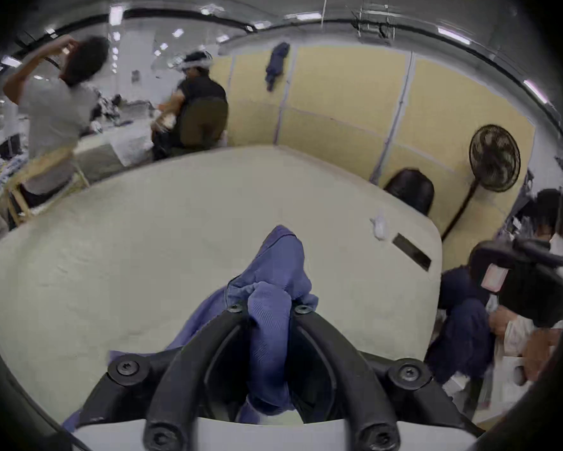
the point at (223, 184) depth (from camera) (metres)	0.61
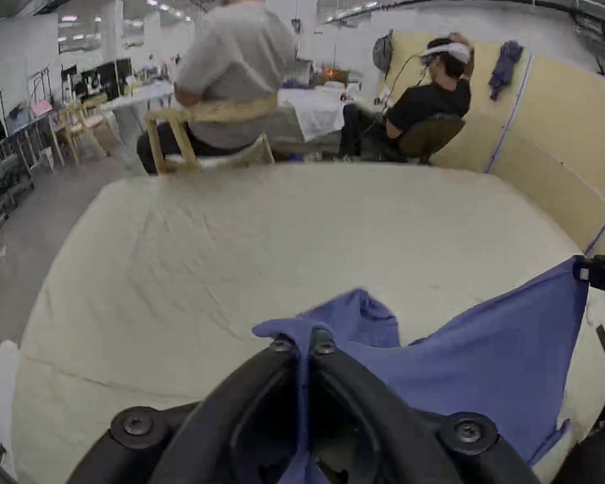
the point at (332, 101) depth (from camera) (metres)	1.68
